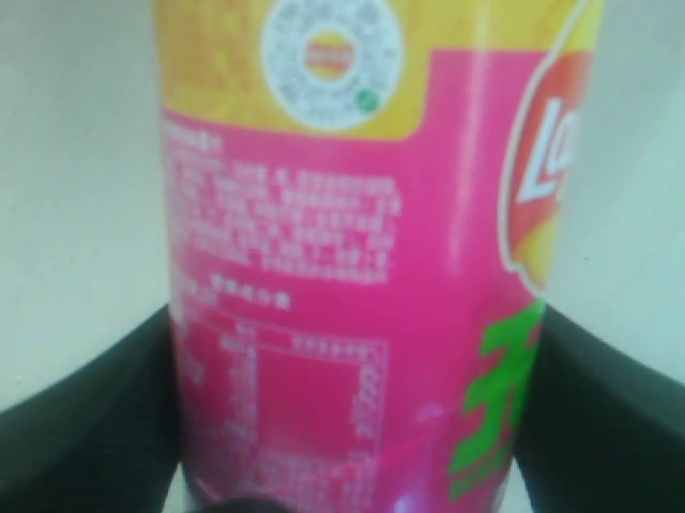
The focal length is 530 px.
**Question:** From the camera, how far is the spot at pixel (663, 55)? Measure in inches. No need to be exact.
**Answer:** 7

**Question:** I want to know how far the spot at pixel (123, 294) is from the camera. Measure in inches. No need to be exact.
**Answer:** 10

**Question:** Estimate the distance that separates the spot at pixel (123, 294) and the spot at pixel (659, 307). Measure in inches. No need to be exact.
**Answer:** 9

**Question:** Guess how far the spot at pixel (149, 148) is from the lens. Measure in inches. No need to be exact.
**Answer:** 9

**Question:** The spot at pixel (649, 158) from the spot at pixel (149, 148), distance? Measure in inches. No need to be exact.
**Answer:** 8

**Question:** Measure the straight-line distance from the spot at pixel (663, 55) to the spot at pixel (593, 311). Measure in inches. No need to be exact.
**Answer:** 4

